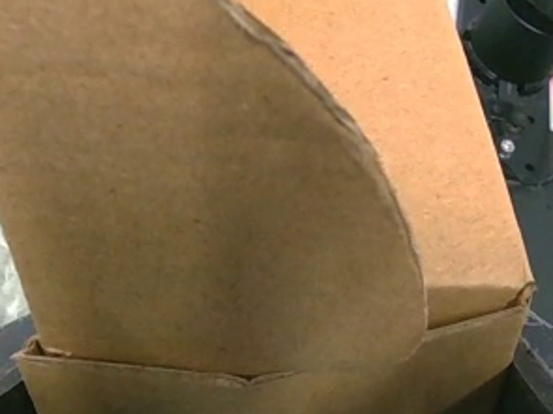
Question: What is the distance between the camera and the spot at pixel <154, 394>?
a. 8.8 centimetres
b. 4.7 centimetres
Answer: a

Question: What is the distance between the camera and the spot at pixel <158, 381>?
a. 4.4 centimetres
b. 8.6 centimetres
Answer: b

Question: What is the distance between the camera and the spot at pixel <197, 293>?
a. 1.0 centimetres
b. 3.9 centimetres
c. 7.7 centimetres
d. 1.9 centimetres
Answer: c

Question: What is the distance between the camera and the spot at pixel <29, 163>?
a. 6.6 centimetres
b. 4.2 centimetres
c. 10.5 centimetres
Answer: a

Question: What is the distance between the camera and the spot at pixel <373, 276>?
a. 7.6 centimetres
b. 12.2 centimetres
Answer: a

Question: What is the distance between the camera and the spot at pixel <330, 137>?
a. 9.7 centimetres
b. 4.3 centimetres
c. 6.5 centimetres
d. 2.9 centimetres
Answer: c

